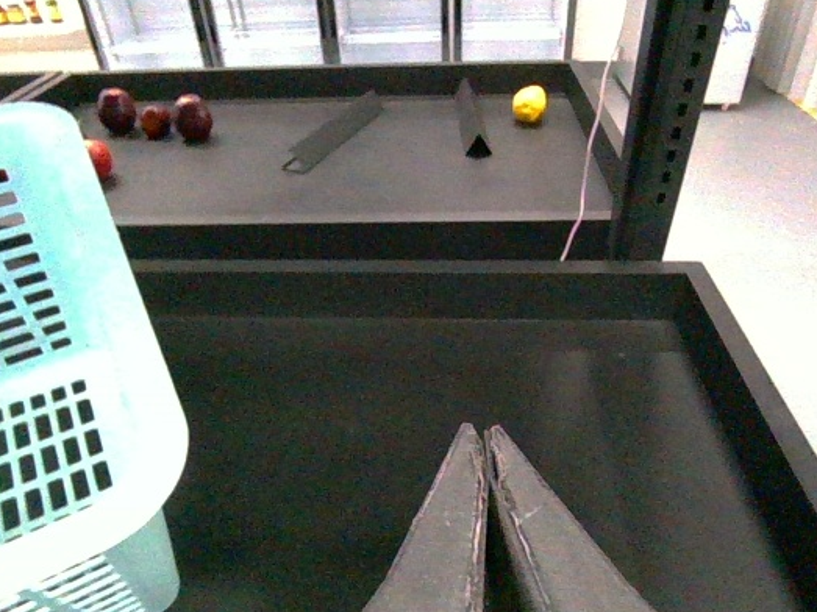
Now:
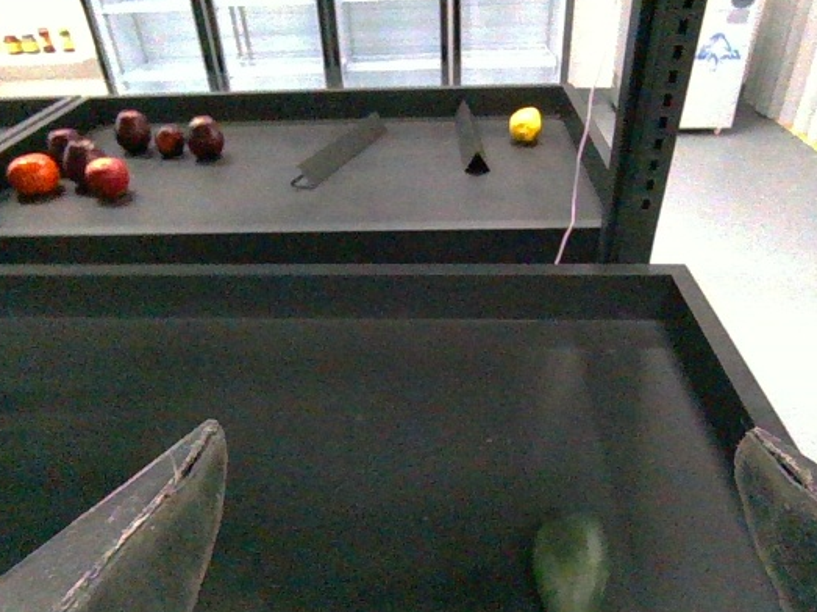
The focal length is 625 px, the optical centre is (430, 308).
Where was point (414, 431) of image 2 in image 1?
[410, 446]
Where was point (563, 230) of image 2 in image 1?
[571, 222]
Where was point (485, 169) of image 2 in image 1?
[487, 152]
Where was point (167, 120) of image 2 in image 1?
[153, 99]
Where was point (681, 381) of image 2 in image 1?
[697, 390]
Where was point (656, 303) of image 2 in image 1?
[671, 303]
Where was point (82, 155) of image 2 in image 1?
hidden
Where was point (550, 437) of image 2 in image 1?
[556, 454]
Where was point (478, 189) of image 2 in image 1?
[480, 175]
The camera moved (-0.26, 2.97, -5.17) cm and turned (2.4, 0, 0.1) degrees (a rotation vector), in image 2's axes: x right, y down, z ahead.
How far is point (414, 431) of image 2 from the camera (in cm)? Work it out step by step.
Same point in image 1: (410, 446)
Lens distortion: small
With the camera's turn undone = (410, 446) rotated by (-2.4, 0, -0.1) degrees = (410, 474)
Disparity in y = 474 − 431 = 43 px
Pixels from centre = 474 − 308 = 166 px
Depth = (focal length × move down − pixels from centre × move ahead) / disparity = (625 × 2.97 − 166 × (-5.17)) / 43 = (1856.25 − (-858.22)) / 43 = 2714.47 / 43 = 63.1 cm
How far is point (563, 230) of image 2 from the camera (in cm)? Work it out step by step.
Same point in image 1: (571, 222)
Lens distortion: small
With the camera's turn undone = (571, 222) rotated by (-2.4, 0, -0.1) degrees = (570, 248)
Disparity in y = 248 − 230 = 18 px
Pixels from centre = 248 − 308 = -60 px
Depth = (focal length × move down − pixels from centre × move ahead) / disparity = (625 × 2.97 − (-60) × (-5.17)) / 18 = (1856.25 − 310.2) / 18 = 1546.05 / 18 = 85.9 cm
